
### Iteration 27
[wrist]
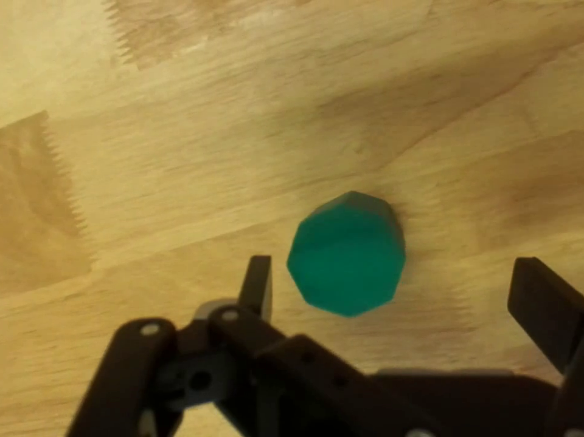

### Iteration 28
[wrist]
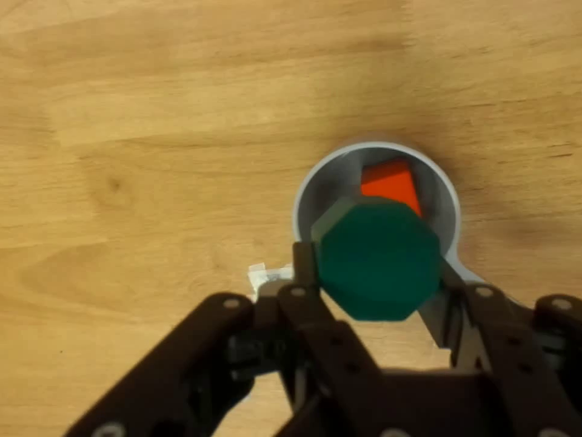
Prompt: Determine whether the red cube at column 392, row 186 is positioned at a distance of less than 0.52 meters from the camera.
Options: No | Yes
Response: Yes

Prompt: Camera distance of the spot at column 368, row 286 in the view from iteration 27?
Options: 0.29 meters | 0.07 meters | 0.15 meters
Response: 0.15 meters

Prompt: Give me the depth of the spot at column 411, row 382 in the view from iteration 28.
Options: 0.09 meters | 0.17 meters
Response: 0.09 meters

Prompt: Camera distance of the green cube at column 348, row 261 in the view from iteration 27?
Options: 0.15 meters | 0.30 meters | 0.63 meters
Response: 0.15 meters

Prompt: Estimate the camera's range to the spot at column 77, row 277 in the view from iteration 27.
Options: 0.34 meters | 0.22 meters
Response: 0.22 meters

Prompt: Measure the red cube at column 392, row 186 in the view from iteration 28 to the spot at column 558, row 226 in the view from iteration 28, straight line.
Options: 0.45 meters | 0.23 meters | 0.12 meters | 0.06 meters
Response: 0.12 meters

